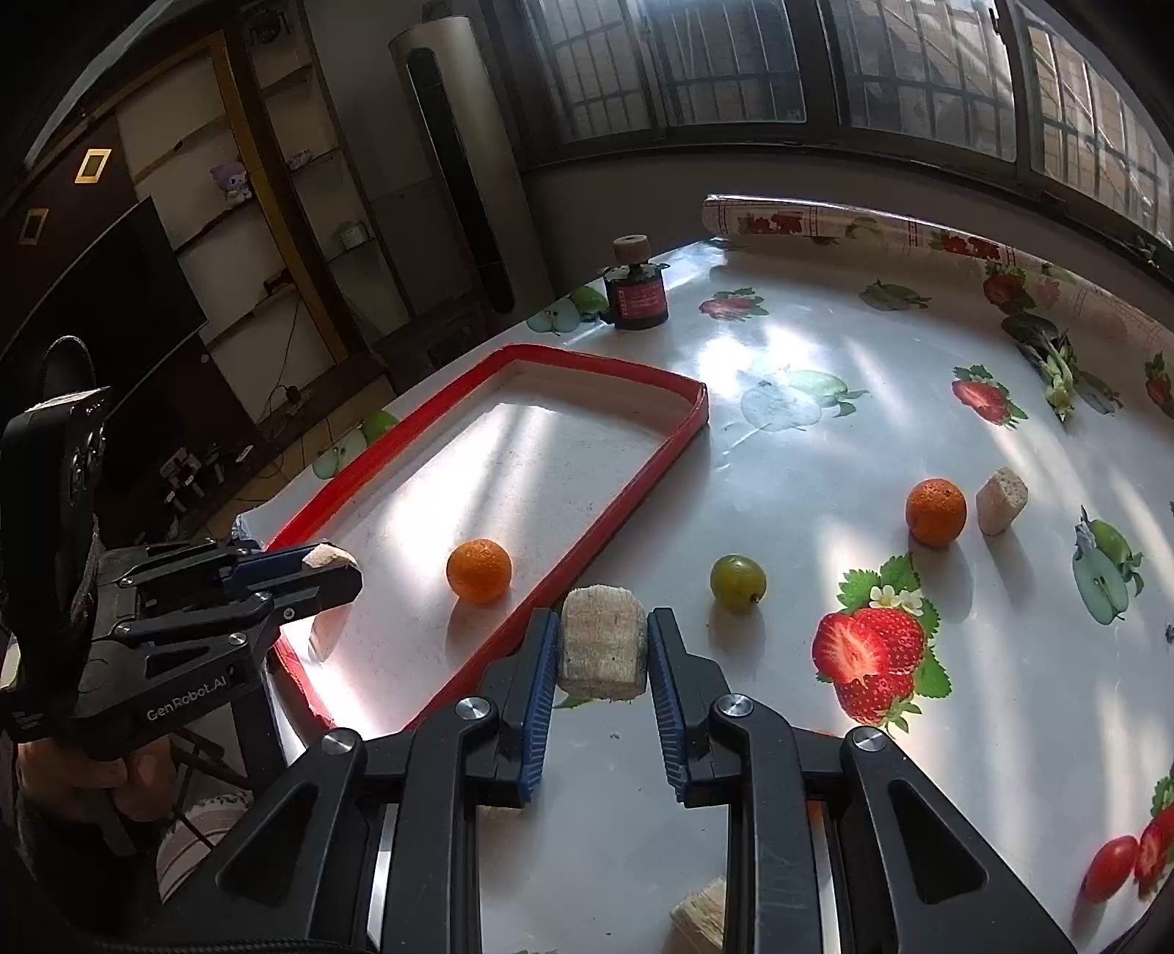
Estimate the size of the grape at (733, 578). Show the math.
True size ≈ 2.7 cm
Endpoints: (716, 561), (757, 602)
Size in the image = √((757 − 716)² + (602 − 561)²) = 58 px
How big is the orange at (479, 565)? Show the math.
True size ≈ 3.4 cm
Endpoints: (479, 539), (479, 603)
Size in the image = 603 − 539 = 64 px
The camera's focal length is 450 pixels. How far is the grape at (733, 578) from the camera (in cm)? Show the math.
Depth = focal length × true size / size in the image = 450 × 2.7 / 58 = 20.9 cm
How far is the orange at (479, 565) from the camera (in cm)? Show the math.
Depth = focal length × true size / size in the image = 450 × 3.4 / 64 = 23.9 cm
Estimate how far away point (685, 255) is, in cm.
53.4
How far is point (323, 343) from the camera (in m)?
1.724
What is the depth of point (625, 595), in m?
0.120
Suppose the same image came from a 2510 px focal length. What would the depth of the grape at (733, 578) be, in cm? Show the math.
Depth = focal length × true size / size in the image = 2510 × 2.7 / 58 = 116.8 cm
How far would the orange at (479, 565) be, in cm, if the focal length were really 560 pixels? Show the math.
Depth = focal length × true size / size in the image = 560 × 3.4 / 64 = 29.8 cm
